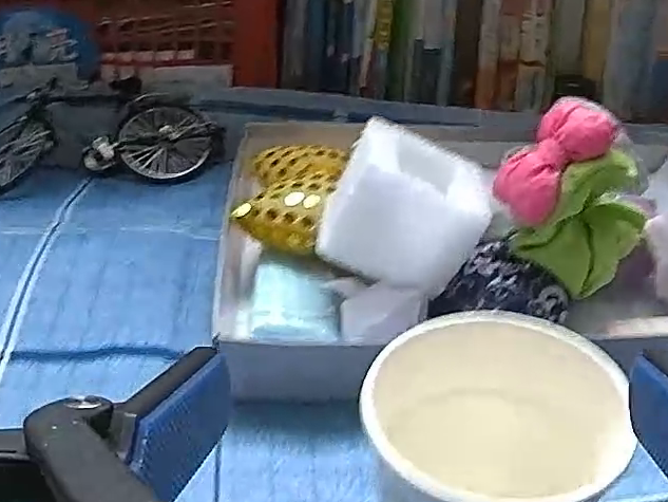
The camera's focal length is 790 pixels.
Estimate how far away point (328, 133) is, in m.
0.51
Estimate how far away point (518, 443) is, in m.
0.24
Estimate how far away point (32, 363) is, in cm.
31.8
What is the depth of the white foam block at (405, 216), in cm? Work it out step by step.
Real span ≈ 6.9 cm
Edges: (375, 283), (439, 146)
Span in the image = sqrt((439 - 375)^2 + (283 - 146)^2) = 151 px
Distance from the camera = focal length * real span / span in the image = 790 * 6.9 / 151 = 36.1 cm
